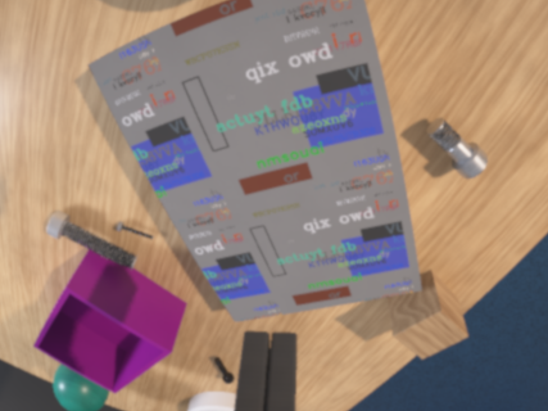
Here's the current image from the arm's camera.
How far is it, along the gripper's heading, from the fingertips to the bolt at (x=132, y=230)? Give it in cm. 11.9
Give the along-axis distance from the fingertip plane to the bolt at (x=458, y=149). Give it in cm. 10.1
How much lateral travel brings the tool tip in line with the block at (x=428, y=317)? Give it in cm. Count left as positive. -8.5
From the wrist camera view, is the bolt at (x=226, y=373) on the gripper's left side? yes
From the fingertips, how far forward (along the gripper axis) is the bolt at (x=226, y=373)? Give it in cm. 11.6
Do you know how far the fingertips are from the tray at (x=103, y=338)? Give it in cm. 27.5
